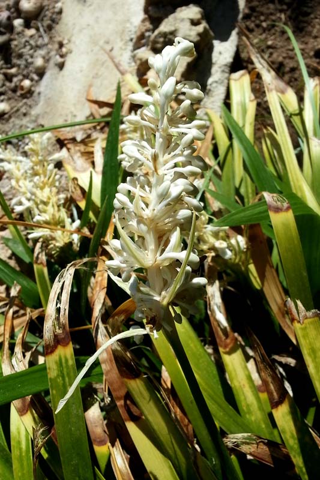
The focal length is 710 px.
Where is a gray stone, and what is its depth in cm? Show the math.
Position in the image: (183, 29)
Opposite edges: (150, 38), (207, 24)
Size in pixels = √((207 - 150)² + (38 - 24)²) = 59 px
True size ≈ 4.7 cm
Depth = focal length · true size / size in pixels = 710 · 4.7 / 59 = 56.6 cm
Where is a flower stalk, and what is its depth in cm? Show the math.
Position in the image: (161, 196)
Opposite edges: (153, 326), (178, 38)
Size in pixels = √((178 - 153)² + (326 - 38)²) = 289 px
True size ≈ 11.3 cm
Depth = focal length · true size / size in pixels = 710 · 11.3 / 289 = 27.8 cm
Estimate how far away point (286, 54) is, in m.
0.594
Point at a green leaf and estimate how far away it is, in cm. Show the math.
Position in the image: (111, 157)
Opposite edges: (108, 221), (118, 83)
Size in pixels = √((118 - 108)² + (221 - 83)²) = 138 px
True size ≈ 8.8 cm
Depth = focal length · true size / size in pixels = 710 · 8.8 / 138 = 45.3 cm
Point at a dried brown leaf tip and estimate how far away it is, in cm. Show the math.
Position in the image: (268, 373)
Opposite edges: (248, 328), (280, 404)
Size in pixels = √((280 - 248)² + (404 - 328)²) = 82 px
True size ≈ 4.0 cm
Depth = focal length · true size / size in pixels = 710 · 4.0 / 82 = 34.6 cm
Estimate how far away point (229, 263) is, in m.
0.413
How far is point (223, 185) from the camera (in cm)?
47.2
